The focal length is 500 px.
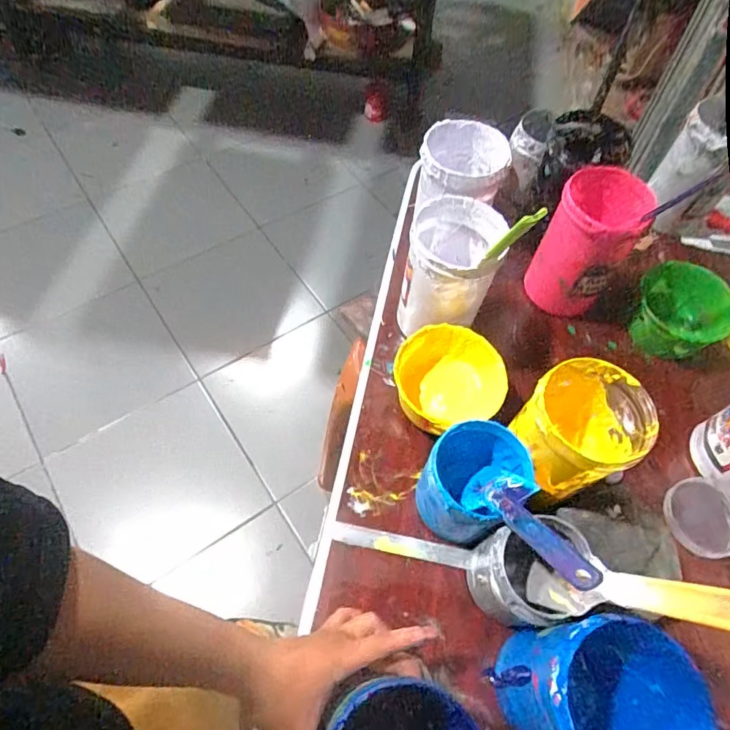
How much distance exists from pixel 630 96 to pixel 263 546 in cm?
200.2

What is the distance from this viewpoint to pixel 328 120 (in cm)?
242.0

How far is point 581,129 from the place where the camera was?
2.013ft

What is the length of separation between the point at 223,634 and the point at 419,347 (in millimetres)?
330

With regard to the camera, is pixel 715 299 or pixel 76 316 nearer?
pixel 715 299

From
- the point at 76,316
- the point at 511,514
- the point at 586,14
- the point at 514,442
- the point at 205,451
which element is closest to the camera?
the point at 511,514

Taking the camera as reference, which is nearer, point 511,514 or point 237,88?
point 511,514

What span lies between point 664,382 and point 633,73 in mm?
1702

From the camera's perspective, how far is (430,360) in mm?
558

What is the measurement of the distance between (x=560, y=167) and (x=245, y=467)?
1043 millimetres

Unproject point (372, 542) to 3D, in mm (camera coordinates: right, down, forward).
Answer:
(7, 171, 478)

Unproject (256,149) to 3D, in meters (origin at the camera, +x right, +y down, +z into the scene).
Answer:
(-0.386, -0.769, 1.802)

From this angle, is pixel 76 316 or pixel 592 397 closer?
pixel 592 397

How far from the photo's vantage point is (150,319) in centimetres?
155.9

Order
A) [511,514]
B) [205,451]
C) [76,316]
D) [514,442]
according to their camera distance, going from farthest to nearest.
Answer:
[76,316], [205,451], [514,442], [511,514]

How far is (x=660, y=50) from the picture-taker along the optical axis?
1.72 meters

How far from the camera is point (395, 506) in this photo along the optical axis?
0.50 metres

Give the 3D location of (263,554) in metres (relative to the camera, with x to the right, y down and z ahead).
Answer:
(-0.231, 0.434, 1.136)

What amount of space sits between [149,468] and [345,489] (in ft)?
3.20

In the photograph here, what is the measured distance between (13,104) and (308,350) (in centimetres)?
144.8

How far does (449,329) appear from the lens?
539mm

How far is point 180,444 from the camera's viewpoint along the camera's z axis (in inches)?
52.14

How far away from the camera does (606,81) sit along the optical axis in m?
1.80
